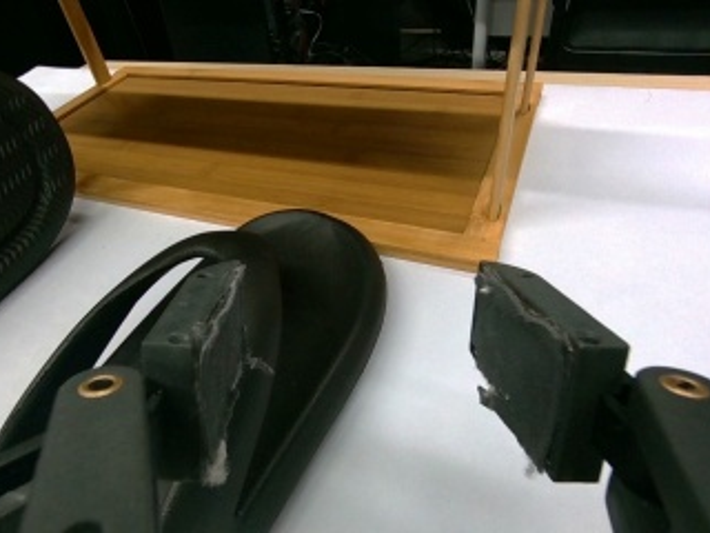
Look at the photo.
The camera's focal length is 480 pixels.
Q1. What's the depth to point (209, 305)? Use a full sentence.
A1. Point (209, 305) has a depth from the camera of 81 mm.

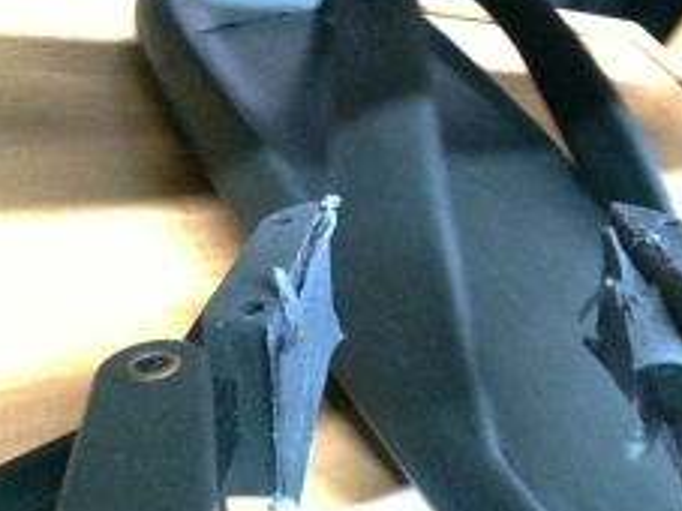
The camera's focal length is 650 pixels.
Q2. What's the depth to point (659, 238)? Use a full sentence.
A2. Point (659, 238) has a depth from the camera of 89 mm.

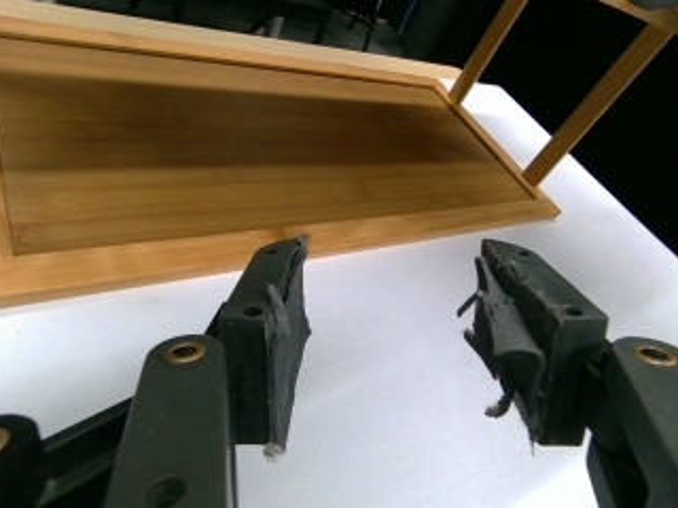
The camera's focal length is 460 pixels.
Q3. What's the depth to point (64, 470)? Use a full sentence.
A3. Point (64, 470) has a depth from the camera of 63 mm.

